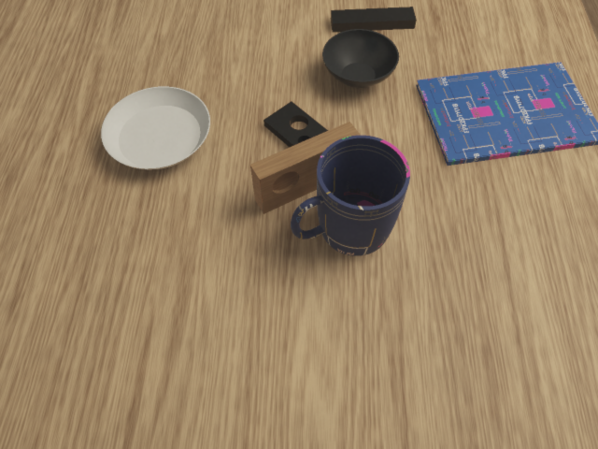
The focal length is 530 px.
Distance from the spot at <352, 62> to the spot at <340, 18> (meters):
0.087
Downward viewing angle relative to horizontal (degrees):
59
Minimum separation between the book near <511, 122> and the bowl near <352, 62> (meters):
0.039
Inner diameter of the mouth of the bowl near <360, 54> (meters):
0.101
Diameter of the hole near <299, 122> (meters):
0.025
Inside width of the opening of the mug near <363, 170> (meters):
0.087
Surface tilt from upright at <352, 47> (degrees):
40
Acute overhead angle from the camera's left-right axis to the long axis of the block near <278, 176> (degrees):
29
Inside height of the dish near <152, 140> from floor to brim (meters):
0.020
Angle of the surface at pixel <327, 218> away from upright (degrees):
2
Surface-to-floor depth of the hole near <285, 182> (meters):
0.005
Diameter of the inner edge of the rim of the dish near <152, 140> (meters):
0.137
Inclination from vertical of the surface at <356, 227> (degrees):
1
